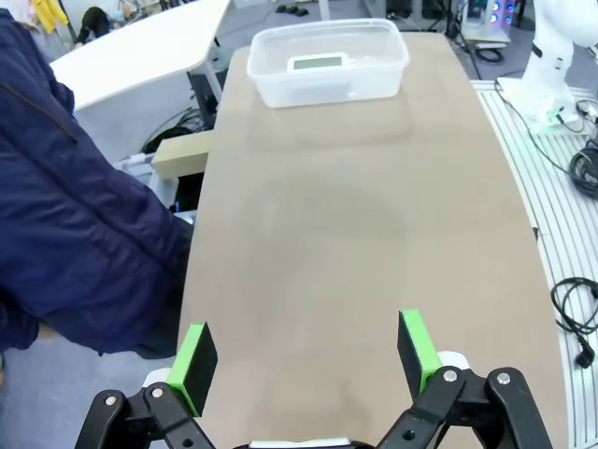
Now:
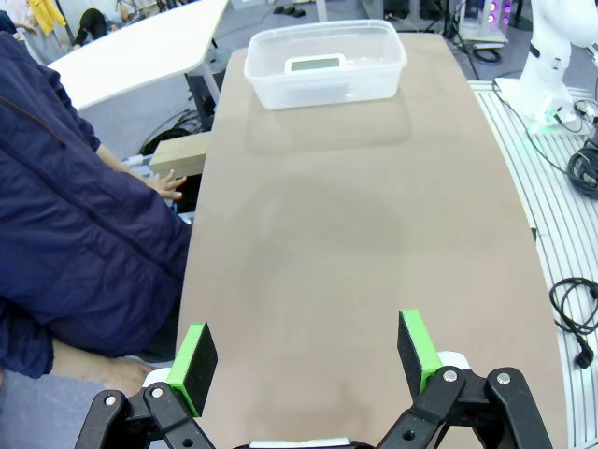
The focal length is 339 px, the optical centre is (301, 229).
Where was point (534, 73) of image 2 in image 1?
[537, 73]
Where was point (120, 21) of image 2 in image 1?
[122, 20]
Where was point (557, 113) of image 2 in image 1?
[559, 113]
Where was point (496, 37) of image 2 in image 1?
[499, 37]
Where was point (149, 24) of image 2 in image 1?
[151, 23]
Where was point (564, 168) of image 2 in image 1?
[566, 168]
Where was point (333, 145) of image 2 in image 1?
[335, 143]
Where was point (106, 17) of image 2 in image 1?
[108, 15]
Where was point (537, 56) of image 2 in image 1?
[540, 56]
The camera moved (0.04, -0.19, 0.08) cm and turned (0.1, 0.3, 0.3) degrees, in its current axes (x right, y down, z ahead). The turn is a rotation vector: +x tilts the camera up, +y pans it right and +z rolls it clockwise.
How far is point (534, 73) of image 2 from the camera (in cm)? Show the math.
Match in image 1: (537, 73)
Lens distortion: too large to triangulate
Depth ≈ 67.0 cm
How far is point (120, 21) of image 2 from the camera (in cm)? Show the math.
Match in image 1: (122, 20)
Lens distortion: too large to triangulate
Depth ≈ 317.2 cm
